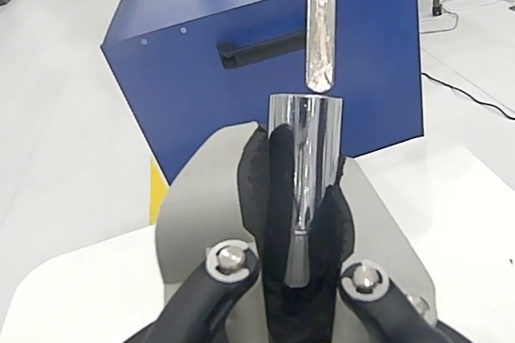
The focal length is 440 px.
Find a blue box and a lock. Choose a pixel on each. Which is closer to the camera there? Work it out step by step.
Blue box: at (262, 43), depth ≈ 53.6 cm
Lock: at (306, 173), depth ≈ 11.8 cm
Comparison: 11.8 < 53.6
Answer: lock
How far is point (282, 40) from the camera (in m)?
0.537
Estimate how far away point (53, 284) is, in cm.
52.1
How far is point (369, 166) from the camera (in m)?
0.583
